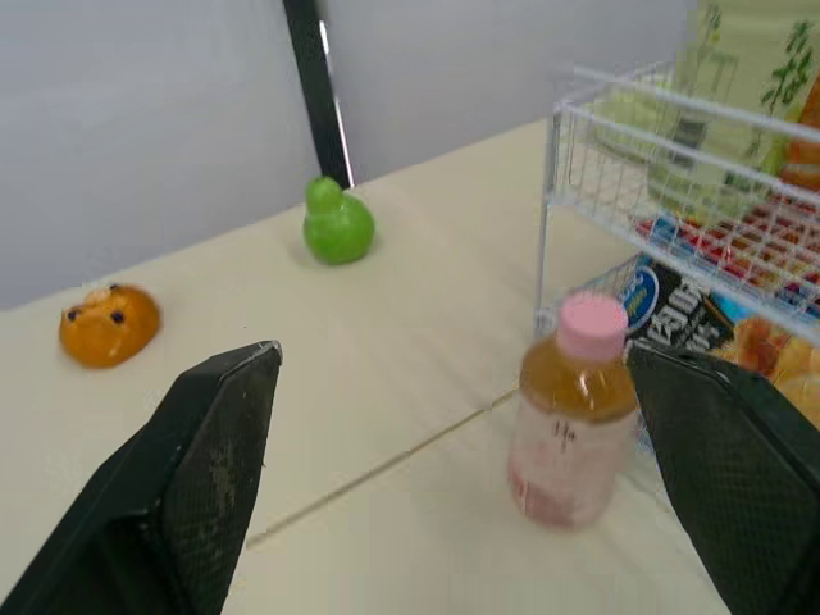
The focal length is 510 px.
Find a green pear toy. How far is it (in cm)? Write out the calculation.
Position in the image: (340, 227)
Endpoints: (335, 264), (342, 191)
Span in the image = √((342 - 335)² + (264 - 191)²) = 73 px
True span ≈ 7.5 cm
Depth = focal length × true span / span in the image = 510 × 7.5 / 73 = 52.4 cm
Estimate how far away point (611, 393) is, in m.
0.228
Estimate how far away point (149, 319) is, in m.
0.459
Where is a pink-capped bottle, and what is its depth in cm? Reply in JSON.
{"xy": [579, 402], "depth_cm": 22.9}
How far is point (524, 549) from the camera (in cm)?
29.1
